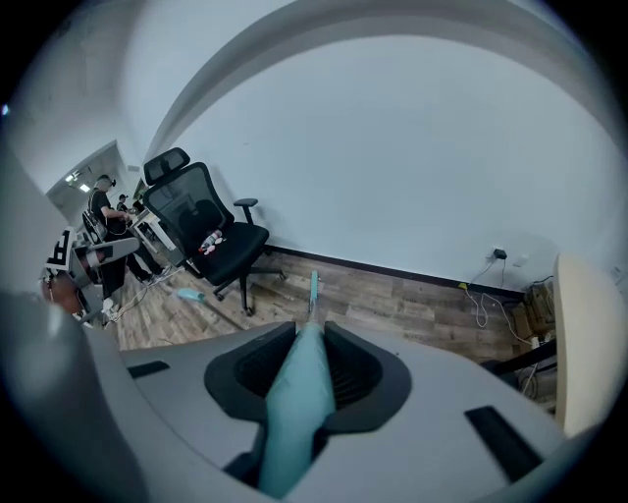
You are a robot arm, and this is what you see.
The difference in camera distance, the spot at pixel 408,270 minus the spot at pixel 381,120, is 47.6 cm.
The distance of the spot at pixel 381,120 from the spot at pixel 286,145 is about 49.2 cm.
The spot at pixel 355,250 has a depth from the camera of 102.2 cm.
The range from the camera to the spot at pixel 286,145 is 70.4 cm.
